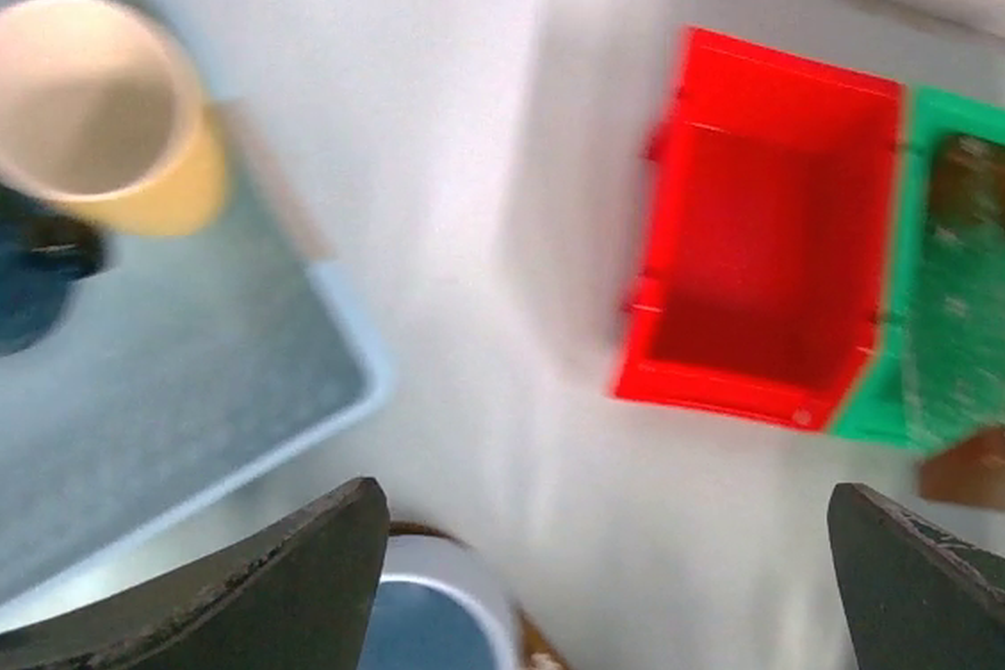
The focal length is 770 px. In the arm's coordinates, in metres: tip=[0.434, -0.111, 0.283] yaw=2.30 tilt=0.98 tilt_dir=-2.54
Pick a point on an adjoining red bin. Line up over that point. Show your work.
Adjoining red bin: at (774, 143)
Going straight down, the gripper lands at: (520, 493)
Offset right in the picture ≈ 0.146 m
Offset up in the picture ≈ 0.204 m
Picture right, in the arm's axes = (cos(yaw), sin(yaw)) = (cos(2.30), sin(2.30)) = (-0.666, 0.746)
Picture up, in the arm's axes = (-sin(yaw), cos(yaw)) = (-0.746, -0.666)
Move = offset right · picture right + offset up · picture up = 0.146 · (-0.666, 0.746) + 0.204 · (-0.746, -0.666) = (-0.249, -0.027) m
Goal = tip + move = (0.434, -0.111) + (-0.249, -0.027) = (0.185, -0.138) m
Length of the move = √((-0.249)² + (-0.027)²) = 0.250 m
Lined up to begin with (within 0.02 m)? 0.250 ≥ 0.02, so no
